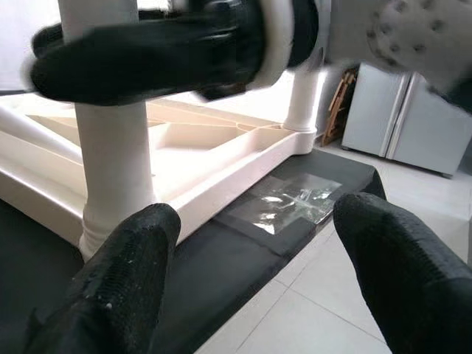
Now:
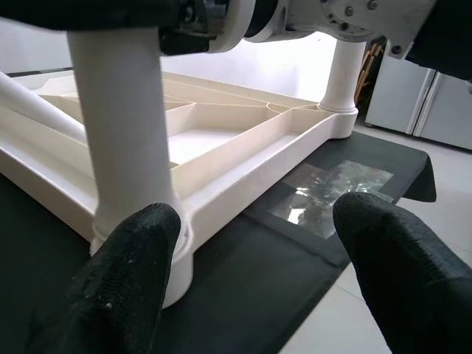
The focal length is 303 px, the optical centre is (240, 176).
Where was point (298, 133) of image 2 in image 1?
[263, 149]
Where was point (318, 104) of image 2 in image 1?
[281, 124]
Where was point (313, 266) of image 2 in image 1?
[266, 259]
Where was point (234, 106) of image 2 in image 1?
[206, 125]
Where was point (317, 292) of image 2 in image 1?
[267, 279]
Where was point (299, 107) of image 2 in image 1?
[265, 126]
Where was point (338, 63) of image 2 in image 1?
[298, 88]
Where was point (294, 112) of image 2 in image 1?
[260, 131]
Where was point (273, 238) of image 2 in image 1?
[234, 237]
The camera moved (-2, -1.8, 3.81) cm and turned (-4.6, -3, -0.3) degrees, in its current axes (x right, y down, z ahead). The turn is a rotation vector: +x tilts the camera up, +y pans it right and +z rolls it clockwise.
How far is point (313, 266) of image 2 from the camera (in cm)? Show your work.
Match in image 1: (266, 259)
Lens distortion: small
Without the rotation = (266, 259) rotated by (4.6, 3, 0.3) degrees = (281, 234)
Parallax in x = 281 - 313 = -32 px
Pixels from centre = 281 - 240 = 41 px
Depth = (focal length * move right - pixels from centre * move ahead) / parallax = (303 * (-2) - 41 * 3.81) / (-32) = (-606 - 156.21) / (-32) = -762.21 / (-32) = 23.8 cm
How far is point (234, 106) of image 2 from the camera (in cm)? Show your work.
Match in image 1: (206, 125)
Lens distortion: small
Without the rotation = (206, 125) rotated by (4.6, 3, 0.3) degrees = (222, 100)
Parallax in x = 222 - 234 = -12 px
Pixels from centre = 222 - 240 = -18 px
Depth = (focal length * move right - pixels from centre * move ahead) / parallax = (303 * (-2) - (-18) * 3.81) / (-12) = (-606 - (-68.58)) / (-12) = -537.42 / (-12) = 44.8 cm
